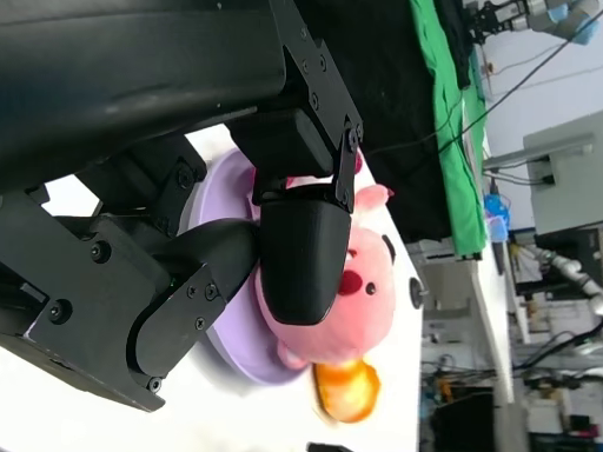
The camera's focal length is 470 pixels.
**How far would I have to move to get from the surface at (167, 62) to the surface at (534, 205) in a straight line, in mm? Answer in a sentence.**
Measured point to point, the surface at (167, 62) and the surface at (534, 205) are 1508 mm apart.

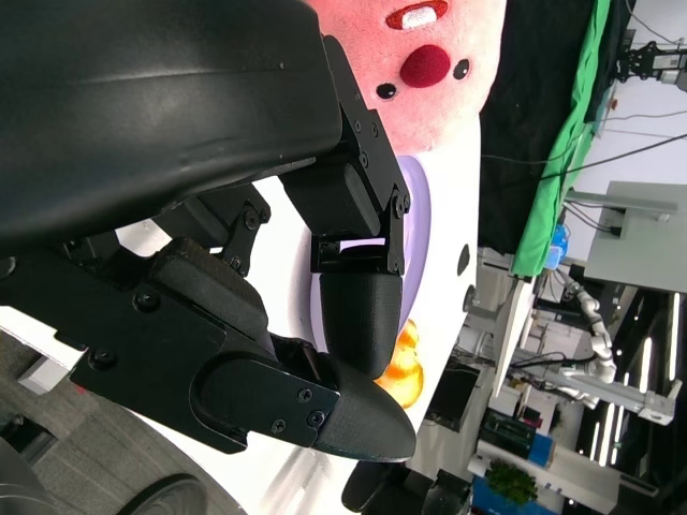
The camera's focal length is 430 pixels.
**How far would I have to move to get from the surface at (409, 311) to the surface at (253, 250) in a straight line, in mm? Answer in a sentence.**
Measured point to point, the surface at (409, 311) and the surface at (253, 250) are 247 mm apart.

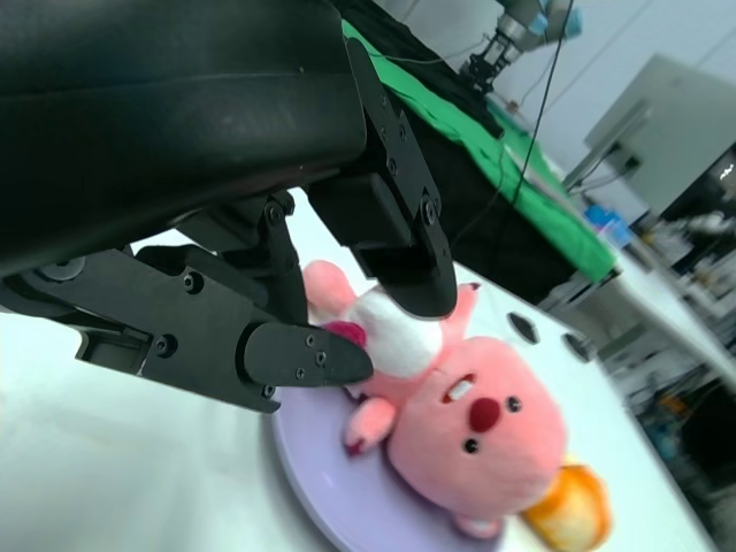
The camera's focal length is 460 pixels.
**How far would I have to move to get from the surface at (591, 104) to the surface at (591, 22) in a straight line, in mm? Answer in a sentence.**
Measured point to point, the surface at (591, 104) and the surface at (591, 22) are 313 mm apart.

